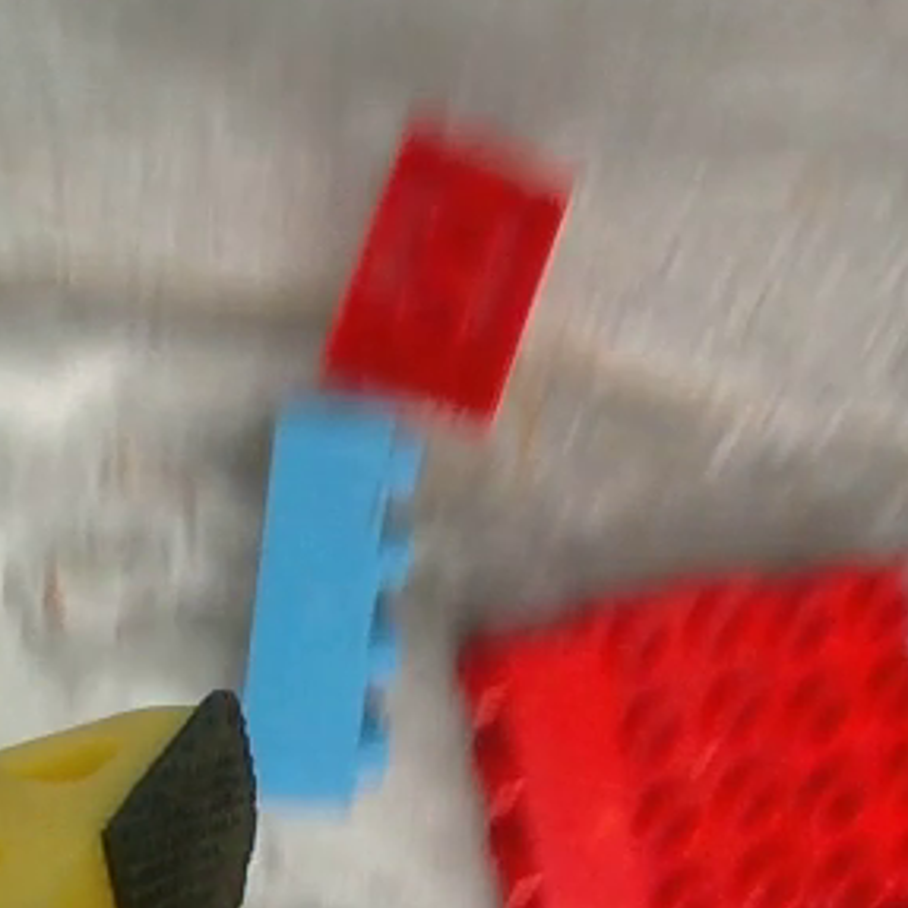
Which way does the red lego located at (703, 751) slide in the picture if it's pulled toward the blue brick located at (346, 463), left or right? left
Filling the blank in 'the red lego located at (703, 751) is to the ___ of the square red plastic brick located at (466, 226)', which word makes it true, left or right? right
